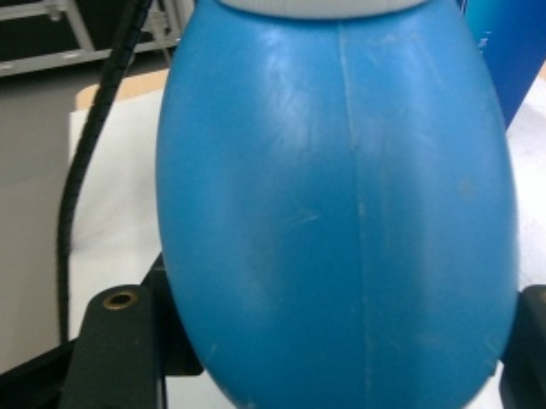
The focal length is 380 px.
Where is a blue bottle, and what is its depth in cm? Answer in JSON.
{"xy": [337, 215], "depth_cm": 5.5}
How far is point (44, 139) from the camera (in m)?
1.420
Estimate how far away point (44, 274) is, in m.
1.027
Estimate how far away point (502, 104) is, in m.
0.314
